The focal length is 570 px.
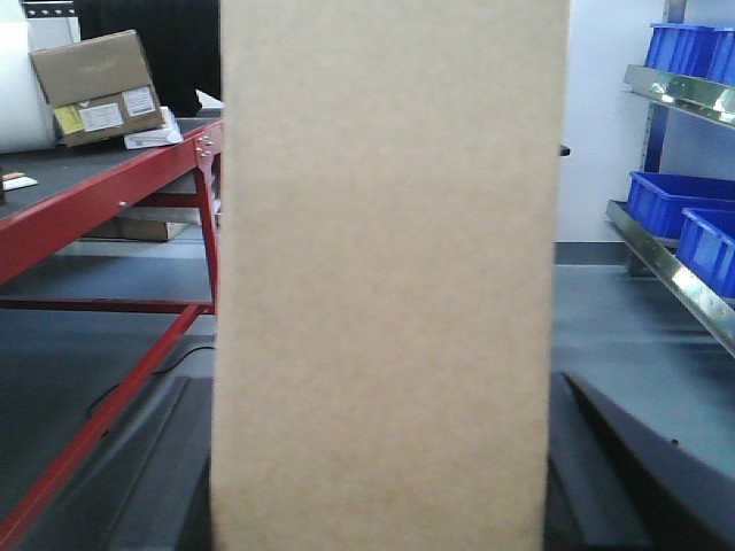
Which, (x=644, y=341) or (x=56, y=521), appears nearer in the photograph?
(x=56, y=521)

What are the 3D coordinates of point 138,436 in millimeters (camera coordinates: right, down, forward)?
(-34, 27, 86)

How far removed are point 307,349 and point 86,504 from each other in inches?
1.34

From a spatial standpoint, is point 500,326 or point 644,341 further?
point 644,341

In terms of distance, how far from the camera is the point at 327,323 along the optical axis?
8.3 centimetres

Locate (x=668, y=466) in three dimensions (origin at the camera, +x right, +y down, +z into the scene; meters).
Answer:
(0.038, 0.027, 0.072)

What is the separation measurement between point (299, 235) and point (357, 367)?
0.021m

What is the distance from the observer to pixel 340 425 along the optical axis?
0.083 m

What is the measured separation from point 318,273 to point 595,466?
0.047m

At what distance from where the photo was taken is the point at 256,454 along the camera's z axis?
80 millimetres

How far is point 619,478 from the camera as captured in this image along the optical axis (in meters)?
0.077

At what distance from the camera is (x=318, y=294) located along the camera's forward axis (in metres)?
0.083

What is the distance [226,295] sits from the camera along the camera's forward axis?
0.270ft

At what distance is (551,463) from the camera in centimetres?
7.9

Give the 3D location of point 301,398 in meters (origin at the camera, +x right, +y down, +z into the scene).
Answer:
(-0.009, 0.021, 0.082)

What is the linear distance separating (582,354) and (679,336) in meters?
0.326

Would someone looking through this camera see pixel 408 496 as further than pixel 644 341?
No

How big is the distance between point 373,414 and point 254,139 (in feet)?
0.142

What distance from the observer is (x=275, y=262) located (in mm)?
82

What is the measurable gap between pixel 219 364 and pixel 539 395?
4.5cm

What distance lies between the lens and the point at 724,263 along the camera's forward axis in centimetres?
130.6
